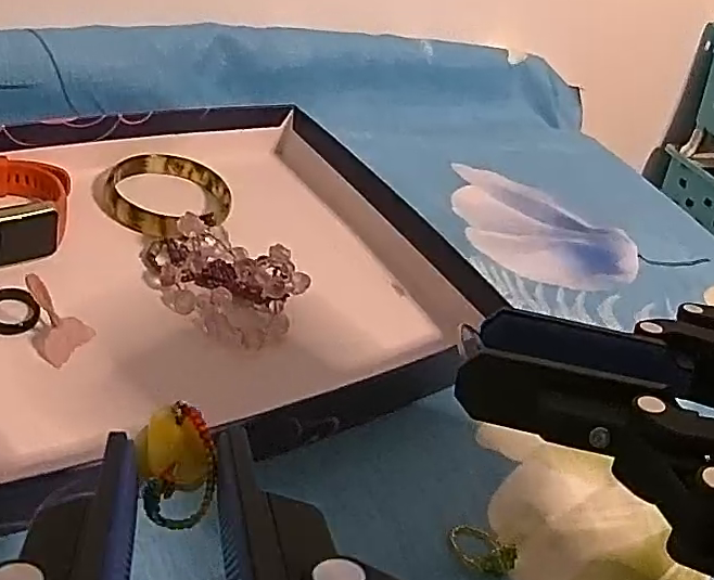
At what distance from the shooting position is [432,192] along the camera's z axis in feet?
1.35

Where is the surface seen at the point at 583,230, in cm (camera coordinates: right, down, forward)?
(15.9, -3.9, 44.4)

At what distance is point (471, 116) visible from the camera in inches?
21.69

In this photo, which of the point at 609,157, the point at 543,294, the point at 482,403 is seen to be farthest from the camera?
the point at 609,157

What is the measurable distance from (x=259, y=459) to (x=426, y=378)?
0.07 m

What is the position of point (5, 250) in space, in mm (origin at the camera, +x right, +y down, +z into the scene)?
(-137, -16, 237)

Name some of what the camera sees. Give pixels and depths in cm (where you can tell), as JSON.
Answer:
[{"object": "gold bangle", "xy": [166, 194]}, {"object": "black ring", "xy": [9, 311]}, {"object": "purple bead bracelet", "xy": [227, 274]}, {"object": "pink charm", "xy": [64, 342], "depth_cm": 22.0}, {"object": "coloured bead string", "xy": [175, 455]}]

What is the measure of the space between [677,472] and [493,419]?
52 mm

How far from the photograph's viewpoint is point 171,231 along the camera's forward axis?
0.945ft

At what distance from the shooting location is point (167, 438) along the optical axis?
4.81 inches

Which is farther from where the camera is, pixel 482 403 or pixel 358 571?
pixel 482 403

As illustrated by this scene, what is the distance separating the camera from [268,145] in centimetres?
37.7

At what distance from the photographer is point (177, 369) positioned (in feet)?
0.78

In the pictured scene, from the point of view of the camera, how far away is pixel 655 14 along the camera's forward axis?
766 mm

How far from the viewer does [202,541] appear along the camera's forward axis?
0.19 meters

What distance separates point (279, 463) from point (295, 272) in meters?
0.09

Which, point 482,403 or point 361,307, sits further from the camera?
point 361,307

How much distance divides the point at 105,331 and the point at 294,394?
7.5 cm
